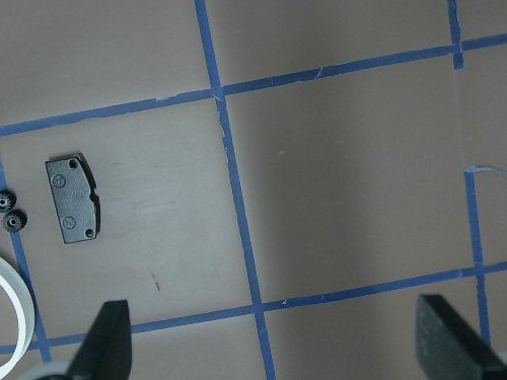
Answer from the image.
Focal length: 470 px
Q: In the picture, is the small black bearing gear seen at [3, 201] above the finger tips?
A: yes
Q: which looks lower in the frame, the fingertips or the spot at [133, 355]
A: the spot at [133, 355]
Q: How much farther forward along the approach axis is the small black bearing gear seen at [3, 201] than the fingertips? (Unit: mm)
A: 324 mm
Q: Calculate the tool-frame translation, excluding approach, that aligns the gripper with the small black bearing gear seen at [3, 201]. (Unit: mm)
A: 254 mm to the left; 44 mm down
